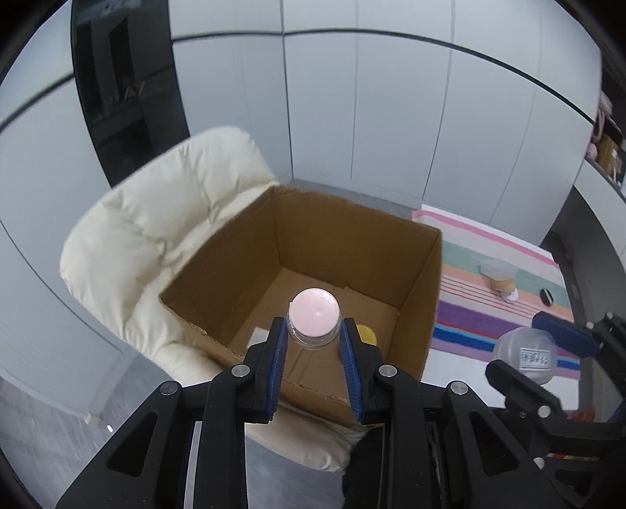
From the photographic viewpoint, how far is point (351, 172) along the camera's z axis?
140.5cm

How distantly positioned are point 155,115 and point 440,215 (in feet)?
3.197

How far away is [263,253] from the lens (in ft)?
1.498

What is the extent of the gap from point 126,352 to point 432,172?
174.8 centimetres

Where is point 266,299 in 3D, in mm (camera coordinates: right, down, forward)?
(-94, 71, 496)

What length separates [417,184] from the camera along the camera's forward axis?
1.254 metres

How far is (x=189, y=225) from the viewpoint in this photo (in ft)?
1.441

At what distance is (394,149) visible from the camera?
1.169 meters

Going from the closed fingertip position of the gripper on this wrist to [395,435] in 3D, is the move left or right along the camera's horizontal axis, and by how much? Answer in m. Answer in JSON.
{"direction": "right", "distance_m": 0.023}

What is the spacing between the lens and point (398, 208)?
1.378 metres

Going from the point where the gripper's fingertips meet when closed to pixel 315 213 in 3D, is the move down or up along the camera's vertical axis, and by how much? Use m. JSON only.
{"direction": "up", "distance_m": 0.124}

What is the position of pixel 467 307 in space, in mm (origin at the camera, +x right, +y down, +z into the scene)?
(326, 88, 421)

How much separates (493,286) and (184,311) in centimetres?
61.0

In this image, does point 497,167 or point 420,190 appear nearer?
point 497,167

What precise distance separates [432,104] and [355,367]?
4.248 ft

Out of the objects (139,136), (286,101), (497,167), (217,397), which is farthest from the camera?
(286,101)

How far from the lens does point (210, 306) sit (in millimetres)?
354

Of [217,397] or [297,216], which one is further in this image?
[297,216]

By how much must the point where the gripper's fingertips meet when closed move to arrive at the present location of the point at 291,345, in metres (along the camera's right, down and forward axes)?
(-0.036, 0.112, 0.295)

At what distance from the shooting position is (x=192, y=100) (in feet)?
2.189

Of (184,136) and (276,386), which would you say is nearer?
(276,386)

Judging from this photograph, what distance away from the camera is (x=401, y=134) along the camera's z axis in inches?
42.79

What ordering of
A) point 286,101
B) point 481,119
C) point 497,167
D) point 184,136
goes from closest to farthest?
point 184,136 < point 481,119 < point 497,167 < point 286,101

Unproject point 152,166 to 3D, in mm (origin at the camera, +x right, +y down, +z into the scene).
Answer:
(-307, -192, 361)

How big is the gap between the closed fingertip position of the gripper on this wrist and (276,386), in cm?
5.5

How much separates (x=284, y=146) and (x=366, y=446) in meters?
1.526

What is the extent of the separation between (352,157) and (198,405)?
57.67 inches
